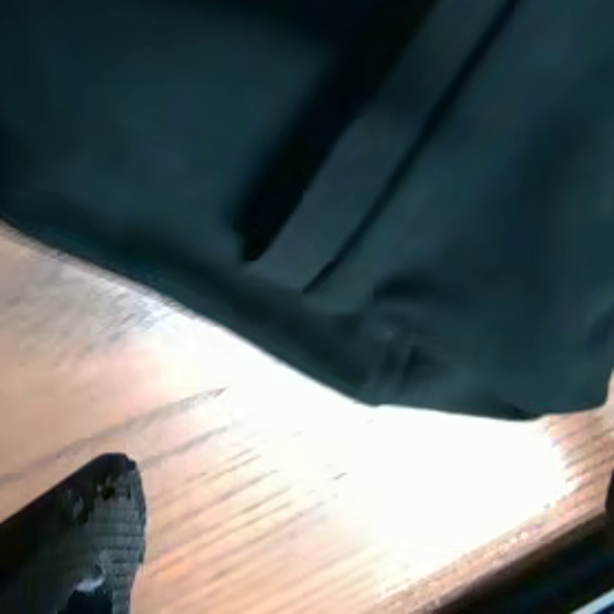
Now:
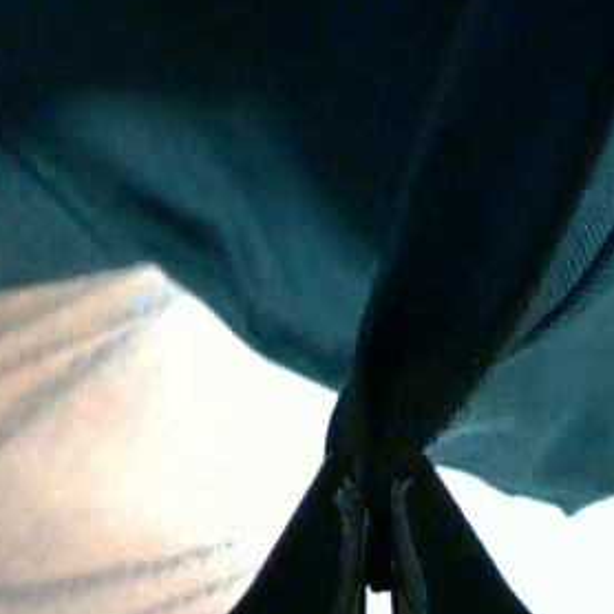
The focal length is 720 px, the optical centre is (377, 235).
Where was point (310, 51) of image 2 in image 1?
out of view
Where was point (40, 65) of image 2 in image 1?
out of view
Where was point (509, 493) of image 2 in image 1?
[372, 399]
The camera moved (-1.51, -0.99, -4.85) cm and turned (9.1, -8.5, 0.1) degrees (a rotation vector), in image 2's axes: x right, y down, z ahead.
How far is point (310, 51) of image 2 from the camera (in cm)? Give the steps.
In image 1: out of view, so can't triangulate
Depth by eye ≈ 16.5 cm
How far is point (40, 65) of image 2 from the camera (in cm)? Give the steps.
In image 1: out of view, so can't triangulate
Depth by eye ≈ 15.6 cm
